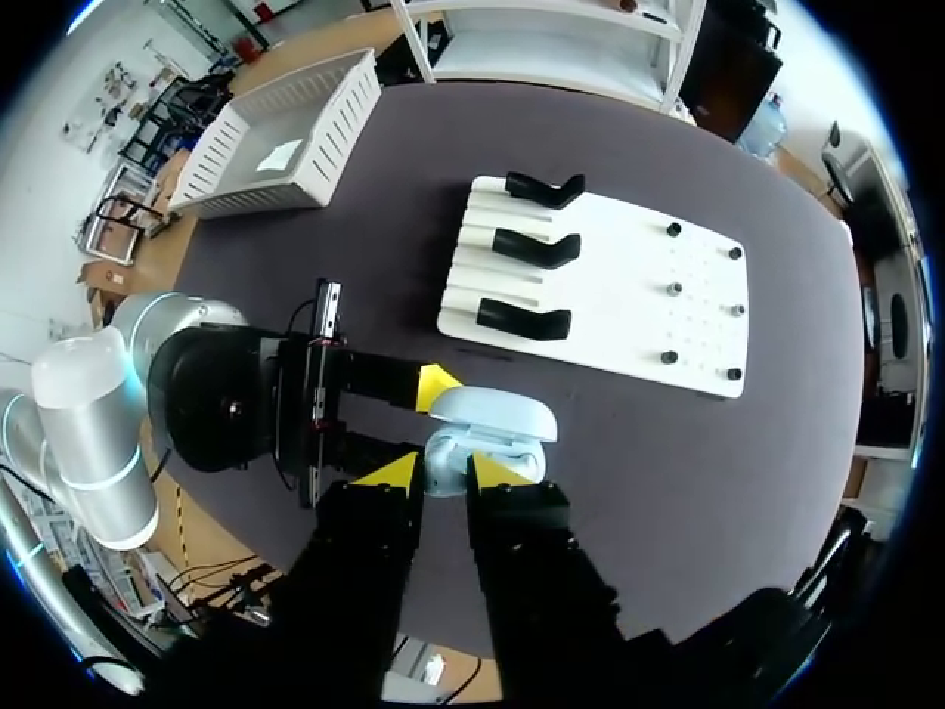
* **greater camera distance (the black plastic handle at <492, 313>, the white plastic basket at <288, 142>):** white plastic basket
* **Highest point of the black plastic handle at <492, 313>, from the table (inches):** 1.8
